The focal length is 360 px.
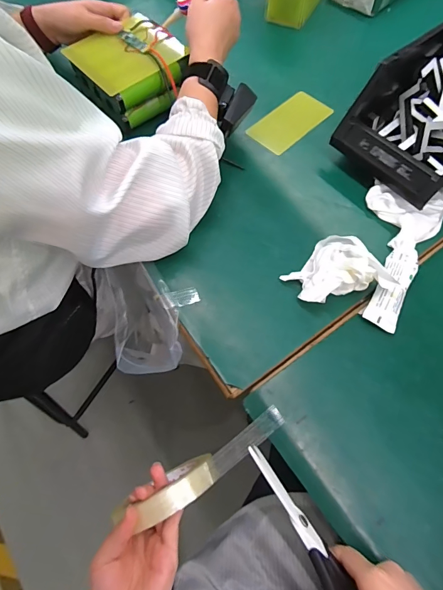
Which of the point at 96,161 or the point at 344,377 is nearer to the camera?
the point at 96,161

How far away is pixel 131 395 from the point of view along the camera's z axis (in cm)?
107.8

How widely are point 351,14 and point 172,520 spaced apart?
34.70 inches

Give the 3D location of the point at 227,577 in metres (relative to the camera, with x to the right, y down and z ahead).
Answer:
(0.008, 0.358, 0.474)

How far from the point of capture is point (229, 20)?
447mm

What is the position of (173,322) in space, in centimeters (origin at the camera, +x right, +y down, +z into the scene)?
(-5.5, 3.0, 41.1)

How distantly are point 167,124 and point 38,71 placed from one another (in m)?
0.17

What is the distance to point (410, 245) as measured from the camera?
43.8 centimetres

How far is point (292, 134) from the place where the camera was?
0.54 m

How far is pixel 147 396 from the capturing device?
1089mm

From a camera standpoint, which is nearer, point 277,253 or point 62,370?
point 277,253

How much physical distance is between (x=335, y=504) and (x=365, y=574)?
0.06 m

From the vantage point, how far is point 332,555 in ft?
1.06

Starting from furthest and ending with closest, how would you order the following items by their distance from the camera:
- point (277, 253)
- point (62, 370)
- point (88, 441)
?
point (88, 441) > point (62, 370) > point (277, 253)

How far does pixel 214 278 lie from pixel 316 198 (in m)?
0.19

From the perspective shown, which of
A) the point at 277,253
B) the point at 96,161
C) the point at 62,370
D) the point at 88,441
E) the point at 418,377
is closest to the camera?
the point at 96,161

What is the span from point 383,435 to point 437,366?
0.329ft

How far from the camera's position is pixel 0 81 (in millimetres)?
257

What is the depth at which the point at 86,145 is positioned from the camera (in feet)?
0.97

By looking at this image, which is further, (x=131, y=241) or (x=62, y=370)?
(x=62, y=370)

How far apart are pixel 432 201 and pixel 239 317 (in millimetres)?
310

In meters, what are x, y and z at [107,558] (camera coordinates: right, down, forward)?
(-0.098, 0.226, 0.321)

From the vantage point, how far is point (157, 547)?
34.0 centimetres
